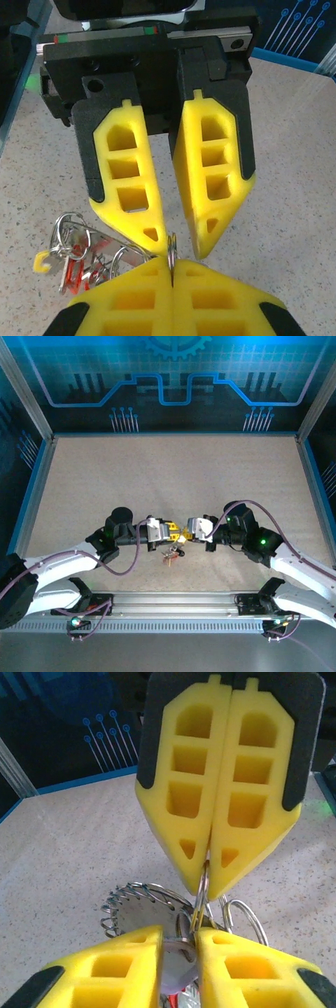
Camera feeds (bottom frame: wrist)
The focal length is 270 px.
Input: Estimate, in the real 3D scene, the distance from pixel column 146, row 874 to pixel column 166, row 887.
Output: roughly 4.2cm
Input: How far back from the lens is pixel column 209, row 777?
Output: 8.1cm or so.
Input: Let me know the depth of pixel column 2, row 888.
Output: Estimated at 46.5cm.
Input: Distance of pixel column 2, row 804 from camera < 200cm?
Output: yes
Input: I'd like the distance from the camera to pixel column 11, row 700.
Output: 65.5cm or so.
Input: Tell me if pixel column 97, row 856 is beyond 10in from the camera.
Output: yes
